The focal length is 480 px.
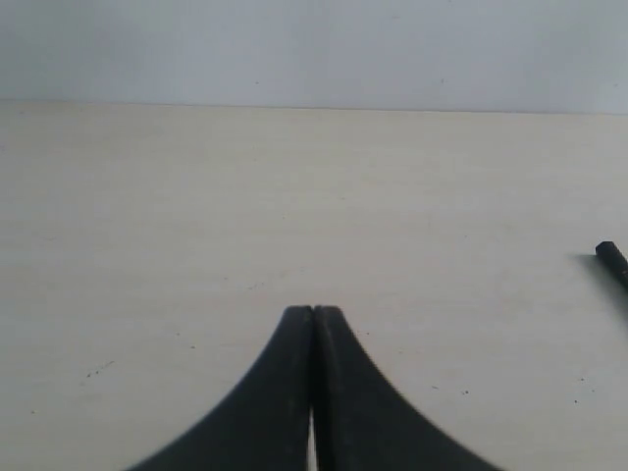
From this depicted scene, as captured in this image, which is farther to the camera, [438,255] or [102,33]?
[102,33]

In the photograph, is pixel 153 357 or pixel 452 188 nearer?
pixel 153 357

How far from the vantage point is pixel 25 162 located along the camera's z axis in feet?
1.729

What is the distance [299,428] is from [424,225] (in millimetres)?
399

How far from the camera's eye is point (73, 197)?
47.4 centimetres

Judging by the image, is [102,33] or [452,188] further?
[102,33]

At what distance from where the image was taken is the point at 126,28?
601 mm

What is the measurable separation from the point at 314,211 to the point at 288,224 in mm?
33

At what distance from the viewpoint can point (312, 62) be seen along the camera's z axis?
0.641 m

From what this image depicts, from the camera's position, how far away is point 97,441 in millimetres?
276

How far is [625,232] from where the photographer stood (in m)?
0.451

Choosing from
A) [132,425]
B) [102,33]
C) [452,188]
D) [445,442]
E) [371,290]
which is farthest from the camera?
[102,33]

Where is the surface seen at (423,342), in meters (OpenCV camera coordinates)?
(0.077, 0.090, 0.337)

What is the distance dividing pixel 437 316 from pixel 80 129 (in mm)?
480

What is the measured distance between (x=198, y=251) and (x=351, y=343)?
0.333 m

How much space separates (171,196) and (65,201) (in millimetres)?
98

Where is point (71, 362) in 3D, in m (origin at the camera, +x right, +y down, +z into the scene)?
(-0.157, 0.097, 0.317)

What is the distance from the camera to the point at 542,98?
69.0 centimetres

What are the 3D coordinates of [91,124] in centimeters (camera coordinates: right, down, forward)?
(-27.6, -11.2, 60.9)

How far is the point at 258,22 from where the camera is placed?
606 mm

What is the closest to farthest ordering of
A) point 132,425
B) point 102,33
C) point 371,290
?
point 132,425
point 371,290
point 102,33

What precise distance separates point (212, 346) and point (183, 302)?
50mm

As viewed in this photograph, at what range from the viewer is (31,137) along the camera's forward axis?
1.886ft
